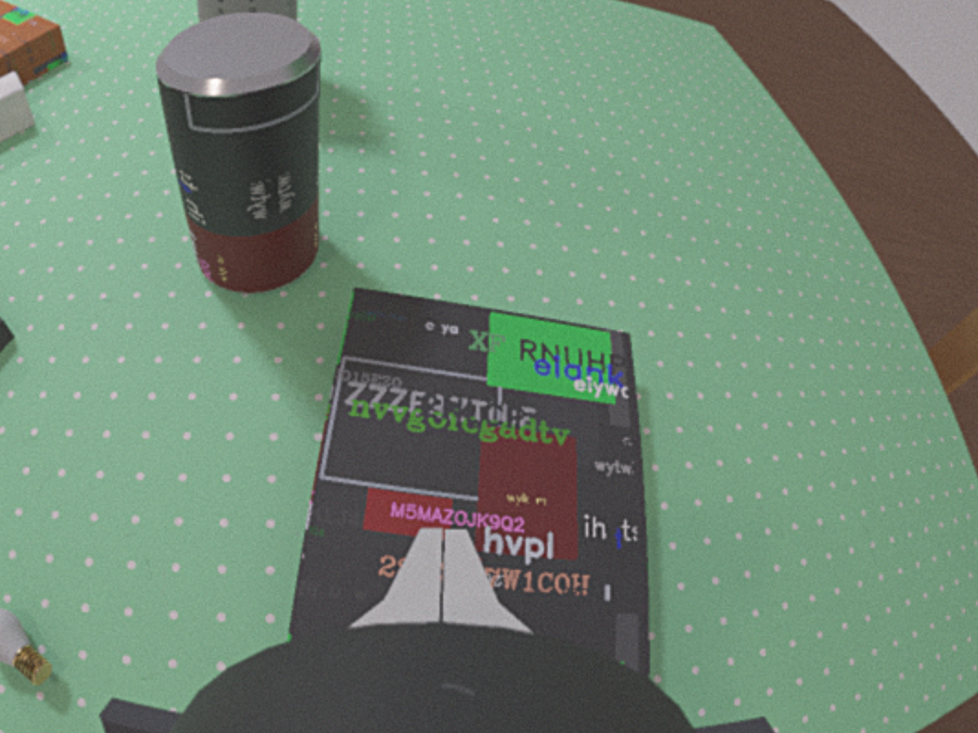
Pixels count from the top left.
Aligning the fingers with the book, as seen in the wrist camera, takes a vertical move of 7mm up.
Relative to the end effector, the can falls on the left.
The horizontal offset in the image from the tool tip to the bulb is 162mm to the left.
To be level with the book, the gripper must still advance 60mm.
Along the tool axis, the can sits beyond the tool tip by 53mm.
The sideways correction needed to align the end effector with the book is 15mm to the right.
In the plane perpendicular to the gripper's axis, the tool must move to align with the point at (350,24) by 83mm to the left and 303mm up.
Relative to the jaws and in their own frame, the point at (249,15) is 81mm to the left, 193mm up and 68mm forward.
